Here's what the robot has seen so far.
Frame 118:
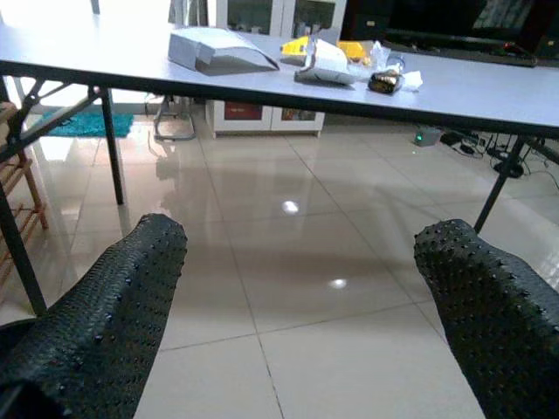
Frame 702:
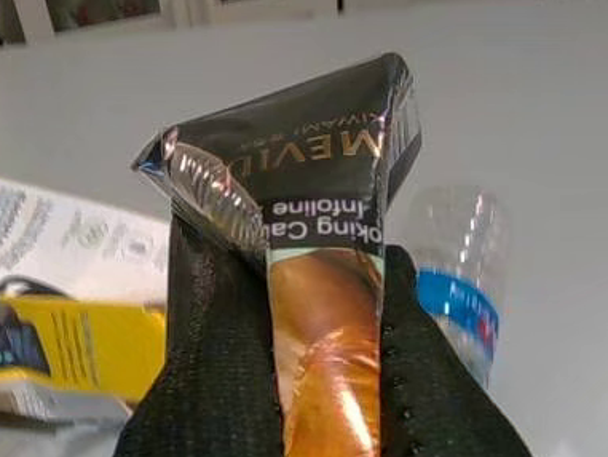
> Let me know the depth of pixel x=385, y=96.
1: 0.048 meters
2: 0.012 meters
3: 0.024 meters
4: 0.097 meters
4
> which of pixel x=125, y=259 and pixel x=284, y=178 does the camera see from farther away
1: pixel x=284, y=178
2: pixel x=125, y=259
2
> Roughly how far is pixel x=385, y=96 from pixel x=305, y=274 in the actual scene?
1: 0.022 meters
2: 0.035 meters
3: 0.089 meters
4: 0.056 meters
2
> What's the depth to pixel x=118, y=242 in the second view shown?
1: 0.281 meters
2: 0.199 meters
1
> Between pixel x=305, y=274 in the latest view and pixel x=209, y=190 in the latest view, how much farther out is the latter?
0.021 meters
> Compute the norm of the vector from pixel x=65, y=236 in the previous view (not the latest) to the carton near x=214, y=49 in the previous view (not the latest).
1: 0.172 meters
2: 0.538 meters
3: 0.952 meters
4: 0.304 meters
3
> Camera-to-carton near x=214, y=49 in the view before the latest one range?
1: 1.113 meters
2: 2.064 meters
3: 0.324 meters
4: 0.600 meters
4
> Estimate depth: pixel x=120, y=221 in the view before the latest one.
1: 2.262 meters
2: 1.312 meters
2
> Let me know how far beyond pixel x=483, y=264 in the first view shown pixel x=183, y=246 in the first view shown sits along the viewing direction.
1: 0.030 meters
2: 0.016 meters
1
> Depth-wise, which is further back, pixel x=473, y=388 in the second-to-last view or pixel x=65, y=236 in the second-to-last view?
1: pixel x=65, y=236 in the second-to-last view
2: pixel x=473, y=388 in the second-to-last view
1
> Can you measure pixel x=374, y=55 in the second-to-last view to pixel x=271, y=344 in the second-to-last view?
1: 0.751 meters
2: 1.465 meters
1
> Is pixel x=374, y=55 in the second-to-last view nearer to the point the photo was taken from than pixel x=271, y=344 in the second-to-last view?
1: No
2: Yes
2
